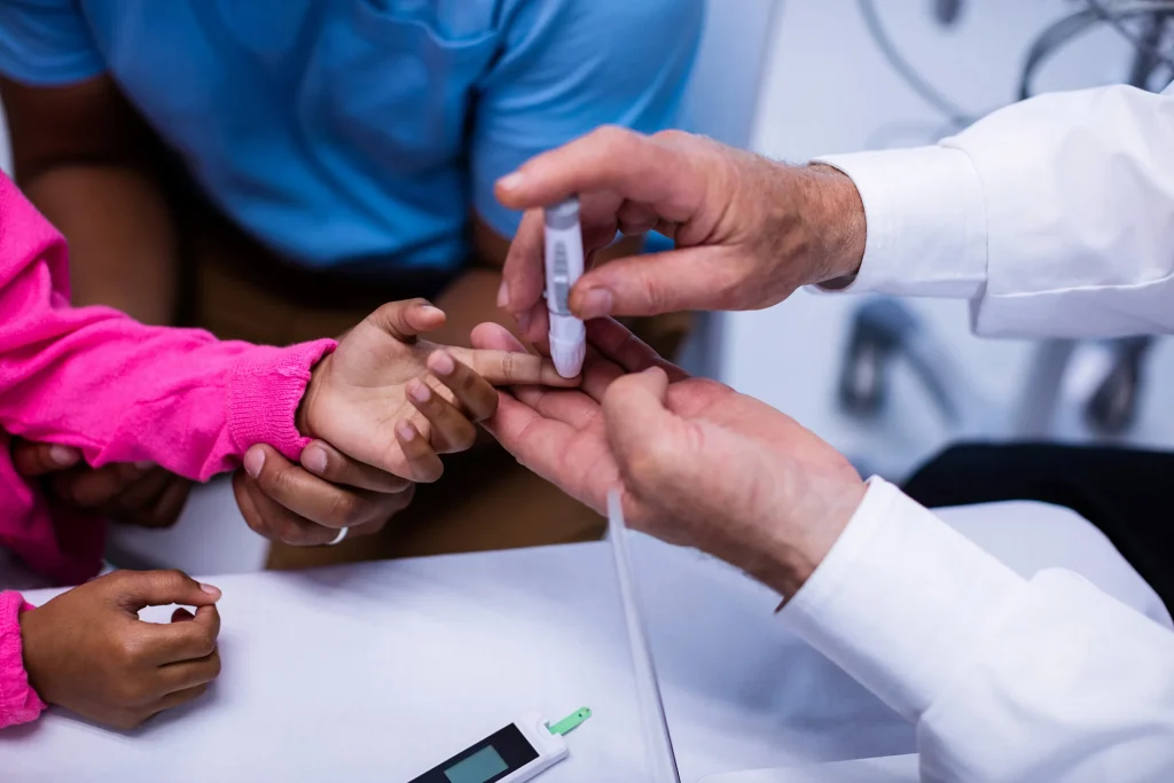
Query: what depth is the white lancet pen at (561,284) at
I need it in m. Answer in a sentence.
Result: The estimated depth of the white lancet pen at (561,284) from the camera is 0.72 metres.
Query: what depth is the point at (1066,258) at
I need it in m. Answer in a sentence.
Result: The estimated depth of the point at (1066,258) from the camera is 0.85 metres.
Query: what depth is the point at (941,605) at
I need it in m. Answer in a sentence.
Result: The estimated depth of the point at (941,605) from the camera is 0.69 metres.
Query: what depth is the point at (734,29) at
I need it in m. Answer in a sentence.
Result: The estimated depth of the point at (734,29) from the camera is 1.04 metres.
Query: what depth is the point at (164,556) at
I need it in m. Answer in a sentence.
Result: The estimated depth of the point at (164,556) from the camera is 0.98 metres.
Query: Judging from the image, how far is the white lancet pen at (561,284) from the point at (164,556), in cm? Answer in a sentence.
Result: Measured in 3D, the distance from the white lancet pen at (561,284) to the point at (164,556) is 43 centimetres.
